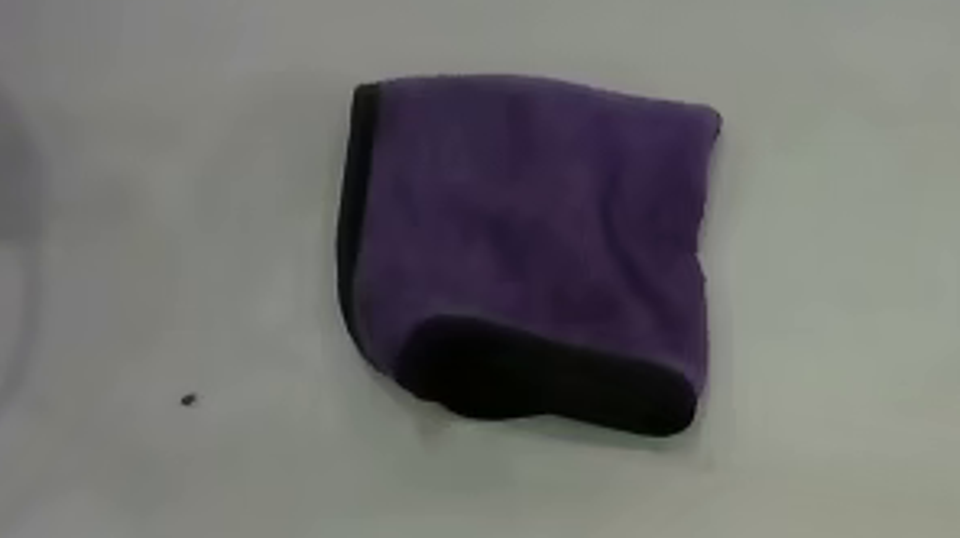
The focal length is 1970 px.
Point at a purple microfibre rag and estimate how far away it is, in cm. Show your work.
Position in the image: (517, 247)
Endpoints: (338, 235), (697, 265)
Apparent span = √((697 − 338)² + (265 − 235)²) = 360 px
Actual span ≈ 10.7 cm
Depth = focal length × actual span / apparent span = 1970 × 10.7 / 360 = 58.6 cm
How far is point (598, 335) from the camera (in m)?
0.560
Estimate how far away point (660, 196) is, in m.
0.597
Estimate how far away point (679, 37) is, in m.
0.637
